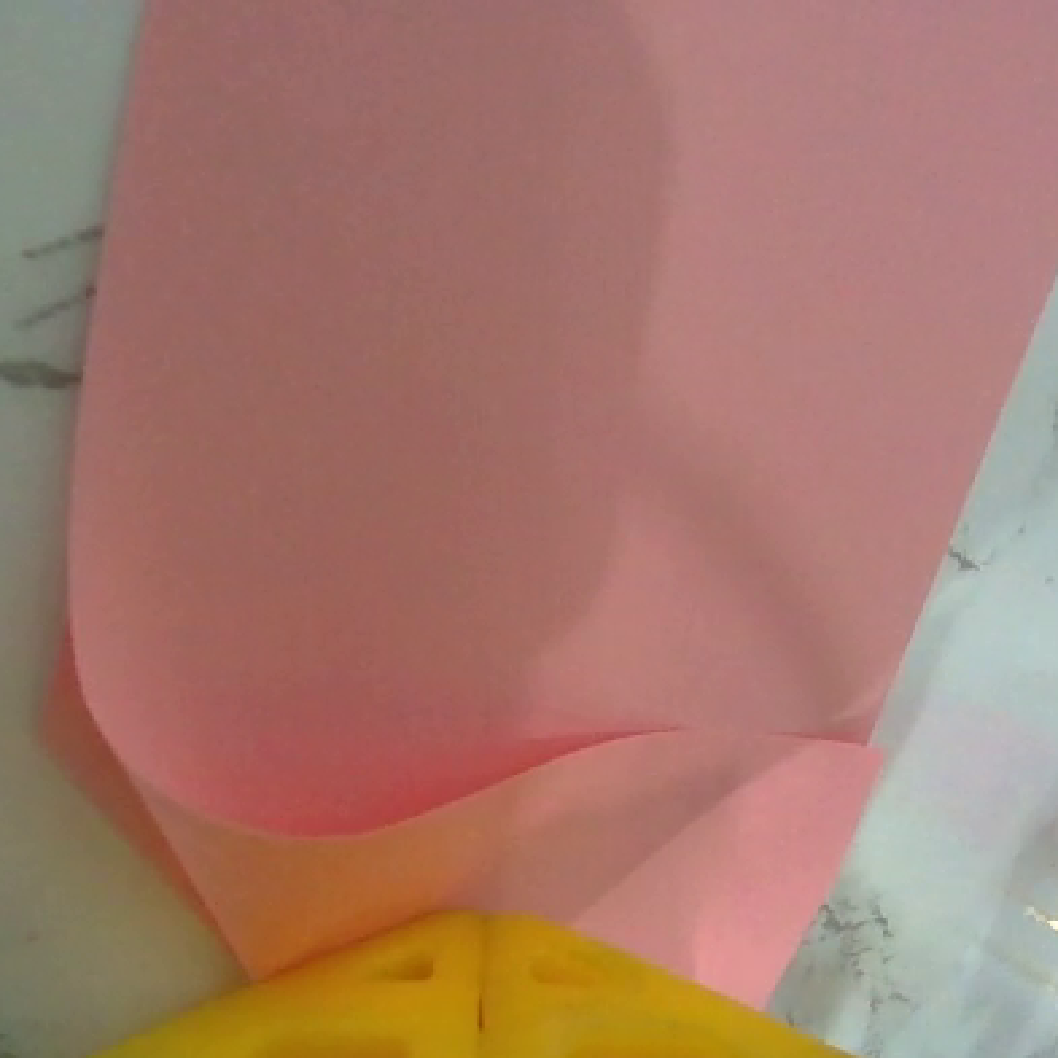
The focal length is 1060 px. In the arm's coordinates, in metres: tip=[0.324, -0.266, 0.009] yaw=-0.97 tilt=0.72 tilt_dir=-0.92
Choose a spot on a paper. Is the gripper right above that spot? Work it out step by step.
Paper: at (555, 405)
Where the gripper would land: (481, 970)
Error right in the picture ≈ 0.006 m
Error up in the picture ≈ 0.051 m
Picture right, in the arm's axes = (cos(yaw), sin(yaw)) = (cos(-0.97), sin(-0.97)) = (0.565, -0.825)
Picture up, in the arm's axes = (-sin(yaw), cos(yaw)) = (0.825, 0.565)
Move = error right × picture right + error up × picture up = 0.006 × (0.565, -0.825) + 0.051 × (0.825, 0.565) = (0.045, 0.024) m
Target = tip + move = (0.324, -0.266) + (0.045, 0.024) = (0.369, -0.242) m
Distance to move = √(0.045² + 0.024²) = 0.051 m
Lined up (within 0.02 m)? 0.051 ≥ 0.02, so no
